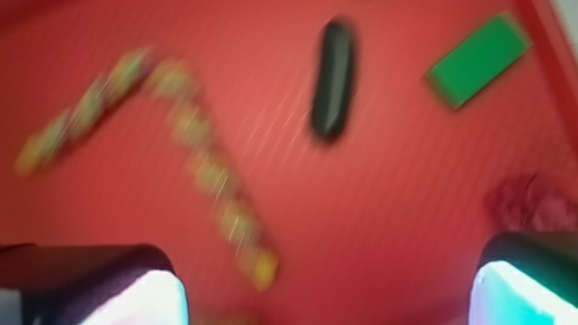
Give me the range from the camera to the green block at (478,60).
9.5 inches
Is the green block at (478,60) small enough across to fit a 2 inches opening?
Yes
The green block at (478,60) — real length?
2.7 inches
